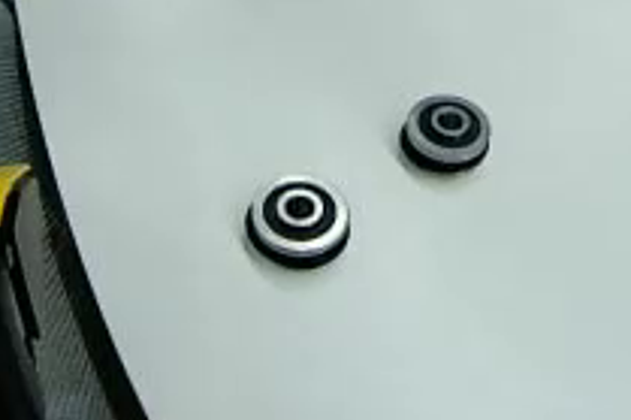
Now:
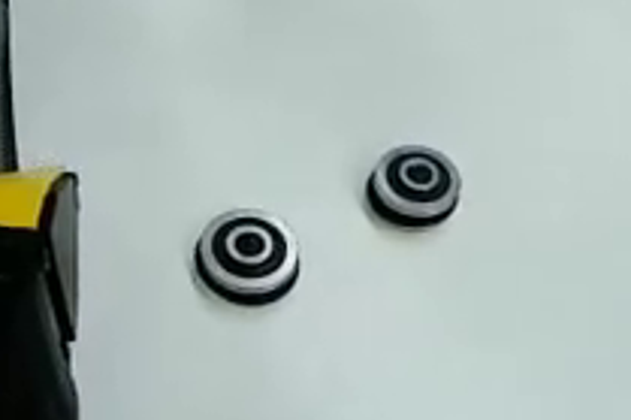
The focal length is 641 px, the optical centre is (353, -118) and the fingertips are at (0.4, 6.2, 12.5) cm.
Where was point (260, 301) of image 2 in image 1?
[312, 263]
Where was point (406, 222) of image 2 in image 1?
[442, 169]
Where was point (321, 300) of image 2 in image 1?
[369, 258]
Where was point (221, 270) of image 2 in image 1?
[274, 235]
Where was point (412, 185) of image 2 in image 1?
[444, 132]
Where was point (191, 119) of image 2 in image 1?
[213, 94]
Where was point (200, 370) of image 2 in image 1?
[258, 337]
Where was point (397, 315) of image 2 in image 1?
[447, 262]
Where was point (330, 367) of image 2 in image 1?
[381, 326]
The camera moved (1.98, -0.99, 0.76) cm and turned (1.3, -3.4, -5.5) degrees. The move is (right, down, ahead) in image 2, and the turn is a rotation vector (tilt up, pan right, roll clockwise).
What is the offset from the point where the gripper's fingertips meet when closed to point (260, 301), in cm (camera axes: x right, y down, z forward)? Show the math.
Match in image 1: (312, 263)
Lens distortion: too large to triangulate
Estimated depth ≈ 22.2 cm
Right of the camera ≈ -3.9 cm
Down from the camera ≈ 17.3 cm
From the fingertips = (right, down, depth) - fingertips = (-3.9, 17.3, 22.2) - (0.4, 6.2, 12.5) = (-4.3, 11.1, 9.7) cm
Between the fingers? no
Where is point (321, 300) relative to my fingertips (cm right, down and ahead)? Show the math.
Match in image 1: (369, 258)
Lens distortion: too large to triangulate
Estimated depth ≈ 23.2 cm
Right of the camera ≈ -1.4 cm
Down from the camera ≈ 17.9 cm
From the fingertips = (right, down, depth) - fingertips = (-1.4, 17.9, 23.2) - (0.4, 6.2, 12.5) = (-1.8, 11.7, 10.7) cm
Between the fingers? no
